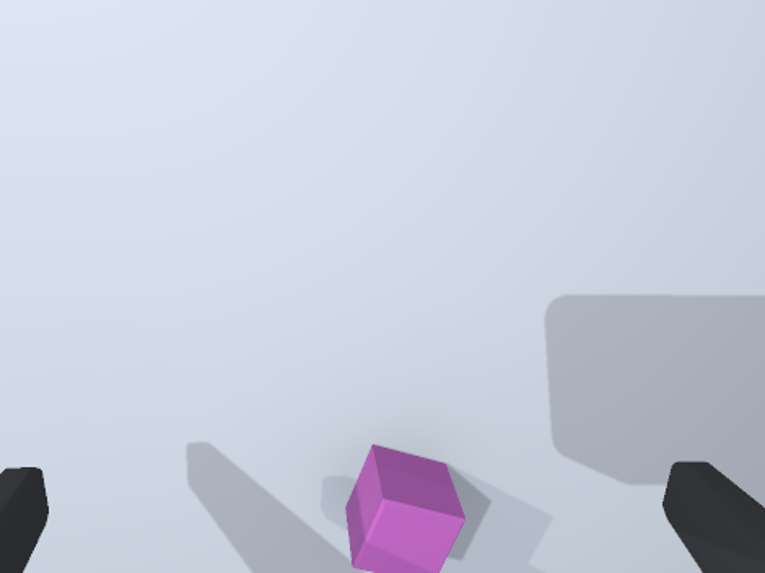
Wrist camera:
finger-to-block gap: 1.2in
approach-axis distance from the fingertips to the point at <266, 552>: 1.3in
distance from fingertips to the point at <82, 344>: 2.7in
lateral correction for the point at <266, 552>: left
